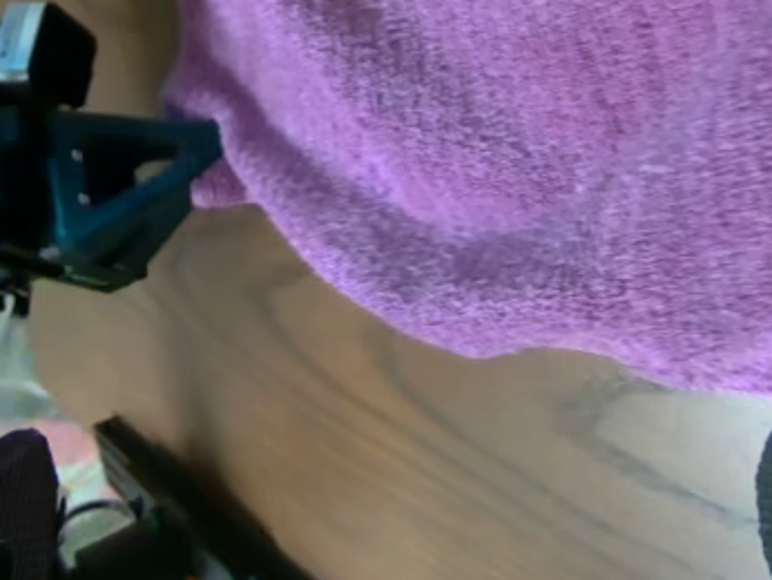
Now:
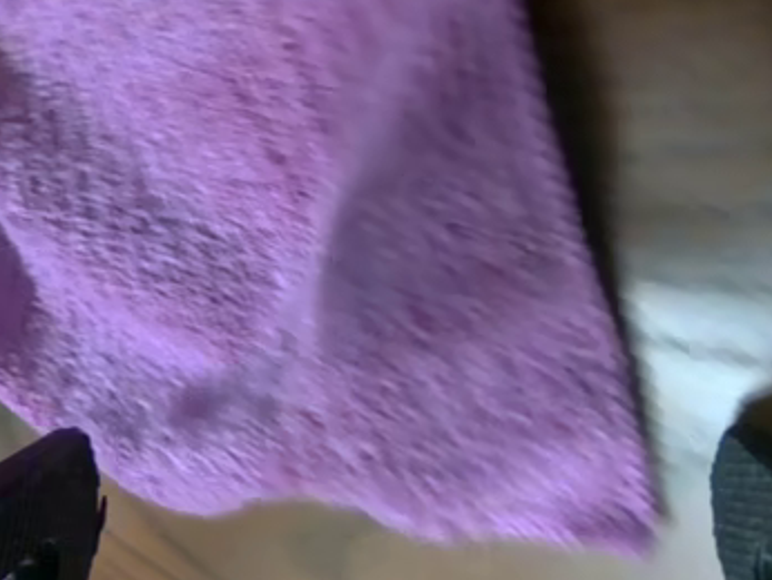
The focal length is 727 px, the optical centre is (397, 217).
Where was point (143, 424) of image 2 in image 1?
[437, 298]
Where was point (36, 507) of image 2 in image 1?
on the gripper
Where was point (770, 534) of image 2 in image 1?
on the gripper
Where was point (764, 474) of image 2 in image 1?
on the gripper
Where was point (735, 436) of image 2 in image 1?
on the gripper
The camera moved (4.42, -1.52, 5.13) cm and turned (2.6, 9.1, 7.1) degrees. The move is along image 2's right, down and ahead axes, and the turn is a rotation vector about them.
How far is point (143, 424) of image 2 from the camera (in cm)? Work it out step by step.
Match in image 1: (437, 298)
Lens distortion: small
Corrected for the turn = (437, 298) rotated by (-2.6, -9.1, -7.1) degrees = (333, 333)
Parallax in x = 333 - 143 = 190 px
Pixels from centre = 333 - 397 = -64 px
Depth = (focal length * move right - pixels from centre * move ahead) / parallax = (727 * 4.42 - (-64) * 5.13) / 190 = (3213.34 - (-328.32)) / 190 = 3541.66 / 190 = 18.6 cm
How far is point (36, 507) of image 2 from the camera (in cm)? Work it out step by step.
Match in image 1: it moves with the camera, so can't triangulate
Depth by eye: about 8.0 cm
